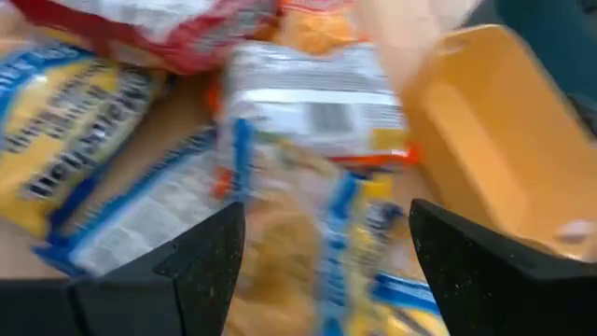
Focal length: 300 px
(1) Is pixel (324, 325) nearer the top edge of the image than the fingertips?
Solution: No.
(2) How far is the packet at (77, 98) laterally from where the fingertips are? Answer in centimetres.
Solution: Left by 12.7 cm.
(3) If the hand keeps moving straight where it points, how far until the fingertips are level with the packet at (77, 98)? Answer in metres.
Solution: Approx. 0.066 m.
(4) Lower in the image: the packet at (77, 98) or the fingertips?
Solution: The fingertips.
